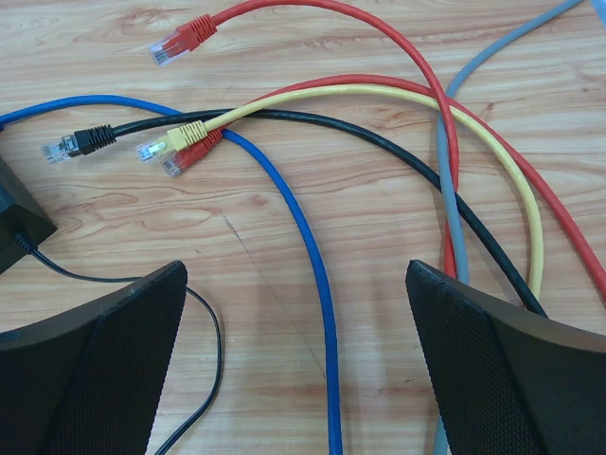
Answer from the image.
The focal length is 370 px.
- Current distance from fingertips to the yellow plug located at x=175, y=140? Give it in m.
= 0.129
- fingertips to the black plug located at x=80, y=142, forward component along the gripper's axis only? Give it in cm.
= 10.3
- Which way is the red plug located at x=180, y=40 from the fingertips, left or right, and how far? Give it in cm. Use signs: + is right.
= -7.0
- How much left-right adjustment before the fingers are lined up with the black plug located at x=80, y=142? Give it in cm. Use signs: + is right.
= -13.4
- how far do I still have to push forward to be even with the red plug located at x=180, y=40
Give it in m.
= 0.146
